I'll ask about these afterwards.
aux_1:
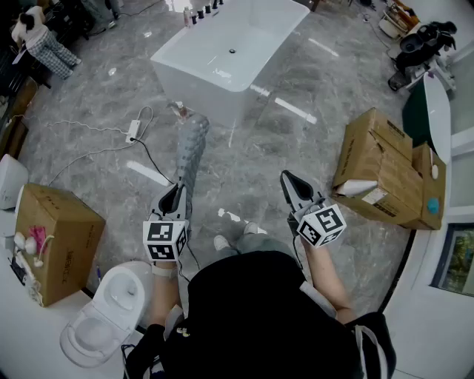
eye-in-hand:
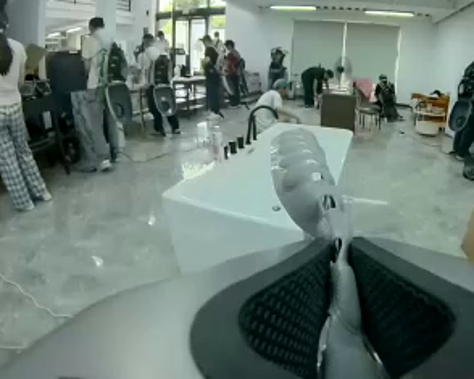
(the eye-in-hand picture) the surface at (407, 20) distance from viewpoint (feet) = 10.6
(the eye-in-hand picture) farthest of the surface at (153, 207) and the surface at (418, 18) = surface at (418, 18)
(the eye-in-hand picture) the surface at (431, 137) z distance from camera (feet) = 10.5
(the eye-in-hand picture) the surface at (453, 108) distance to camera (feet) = 7.6
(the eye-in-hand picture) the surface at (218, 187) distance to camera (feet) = 4.1
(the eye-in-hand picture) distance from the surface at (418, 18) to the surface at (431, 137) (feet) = 8.6
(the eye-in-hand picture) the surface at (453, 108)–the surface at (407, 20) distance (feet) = 8.3
